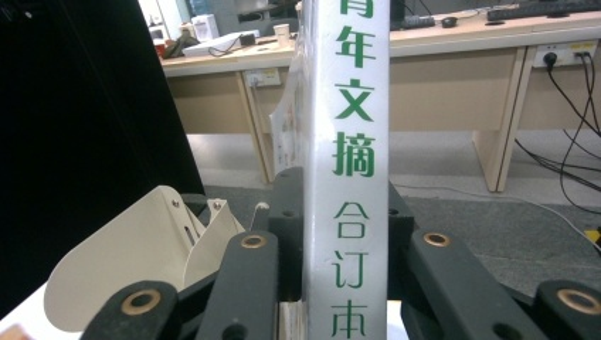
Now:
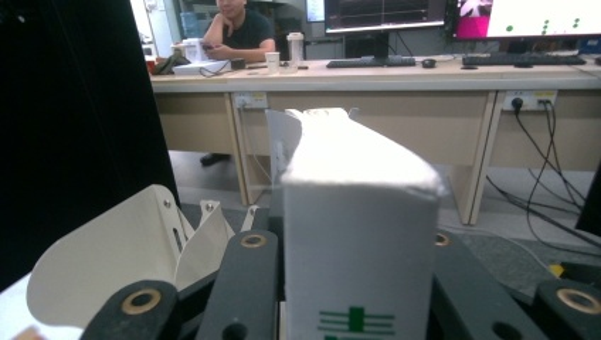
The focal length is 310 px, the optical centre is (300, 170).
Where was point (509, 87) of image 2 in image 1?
[541, 41]
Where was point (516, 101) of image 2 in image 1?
[549, 56]
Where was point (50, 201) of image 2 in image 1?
[80, 192]
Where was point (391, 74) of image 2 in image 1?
[409, 38]
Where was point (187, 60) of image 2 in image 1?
[197, 40]
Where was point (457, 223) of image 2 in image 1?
[483, 190]
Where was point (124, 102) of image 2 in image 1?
[137, 90]
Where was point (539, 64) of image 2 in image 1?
[576, 11]
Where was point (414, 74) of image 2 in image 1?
[433, 36]
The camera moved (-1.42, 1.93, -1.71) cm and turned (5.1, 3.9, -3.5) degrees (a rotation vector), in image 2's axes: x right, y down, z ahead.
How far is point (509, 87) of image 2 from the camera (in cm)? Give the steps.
Same point in image 1: (541, 41)
Lens distortion: small
With the camera's turn undone = (541, 41) rotated by (-5.1, -3.9, 3.5) degrees = (508, 91)
Parallax in y = 91 - 87 = 4 px, too small to triangulate
Depth ≈ 119.9 cm
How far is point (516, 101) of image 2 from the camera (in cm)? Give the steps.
Same point in image 1: (549, 56)
Lens distortion: small
With the camera's turn undone = (549, 56) rotated by (-5.1, -3.9, 3.5) degrees = (516, 105)
Parallax in y = 105 - 101 = 4 px, too small to triangulate
Depth ≈ 120.9 cm
